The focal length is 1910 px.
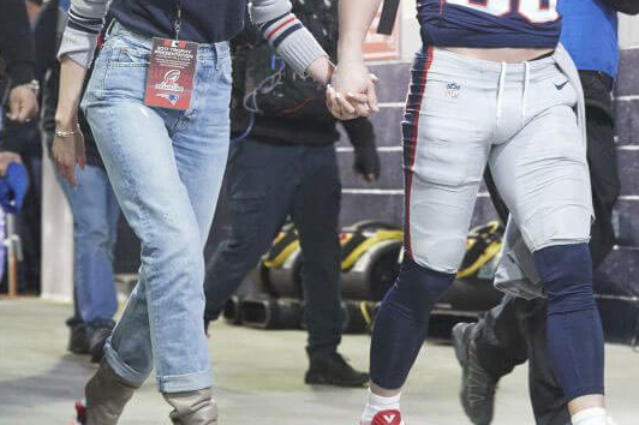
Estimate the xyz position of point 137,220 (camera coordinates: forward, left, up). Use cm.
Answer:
(420, 40, -2)

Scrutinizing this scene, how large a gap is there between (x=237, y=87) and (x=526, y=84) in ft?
8.23

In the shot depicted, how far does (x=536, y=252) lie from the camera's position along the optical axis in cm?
436

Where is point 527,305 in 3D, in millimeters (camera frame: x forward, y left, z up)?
(5207, -567, -253)

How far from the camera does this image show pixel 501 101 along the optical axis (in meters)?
4.35

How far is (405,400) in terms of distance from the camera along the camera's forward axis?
6.27 metres

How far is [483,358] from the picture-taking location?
17.4 ft

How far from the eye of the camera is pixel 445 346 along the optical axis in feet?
27.1

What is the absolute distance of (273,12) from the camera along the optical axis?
4.39 meters

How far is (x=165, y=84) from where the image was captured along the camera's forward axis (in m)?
4.20

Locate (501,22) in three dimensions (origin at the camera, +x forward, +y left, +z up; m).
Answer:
(4.34, -0.42, 0.43)

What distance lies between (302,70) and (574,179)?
0.68 m

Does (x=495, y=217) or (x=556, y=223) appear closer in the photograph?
(x=556, y=223)

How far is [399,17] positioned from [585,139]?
190 inches

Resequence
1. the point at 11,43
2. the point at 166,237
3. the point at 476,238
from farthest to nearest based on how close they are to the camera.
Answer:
the point at 476,238
the point at 11,43
the point at 166,237

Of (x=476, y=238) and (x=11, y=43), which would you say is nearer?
(x=11, y=43)

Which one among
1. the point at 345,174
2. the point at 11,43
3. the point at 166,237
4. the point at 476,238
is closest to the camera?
the point at 166,237

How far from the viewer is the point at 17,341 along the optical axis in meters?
8.37

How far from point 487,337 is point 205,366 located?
1267 millimetres

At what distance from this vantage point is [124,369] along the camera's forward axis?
14.5 feet

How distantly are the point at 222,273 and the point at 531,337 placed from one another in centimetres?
167

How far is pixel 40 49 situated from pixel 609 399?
3027mm
